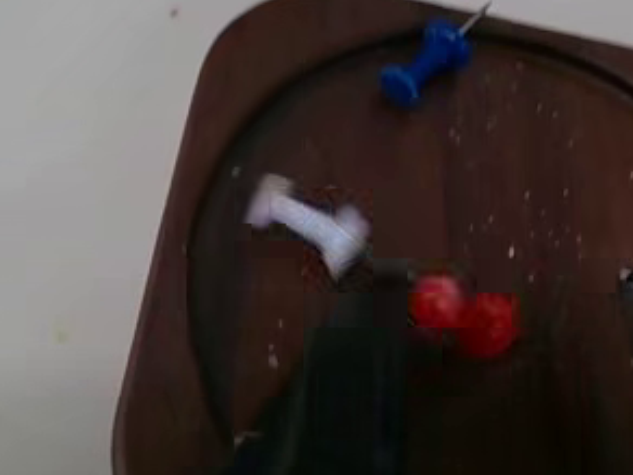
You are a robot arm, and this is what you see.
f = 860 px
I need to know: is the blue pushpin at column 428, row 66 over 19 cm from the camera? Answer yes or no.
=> no
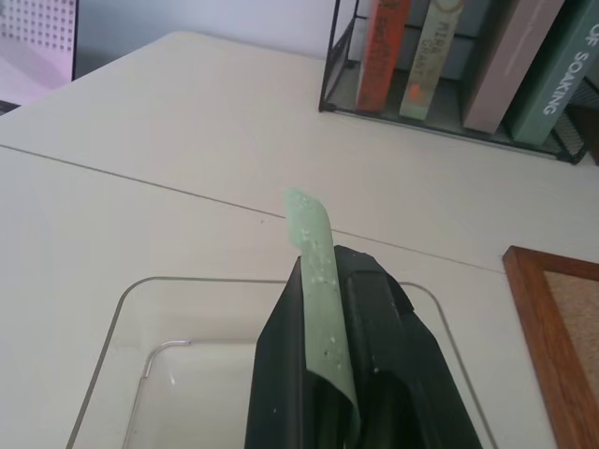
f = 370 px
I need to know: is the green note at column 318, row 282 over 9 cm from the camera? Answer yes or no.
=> no
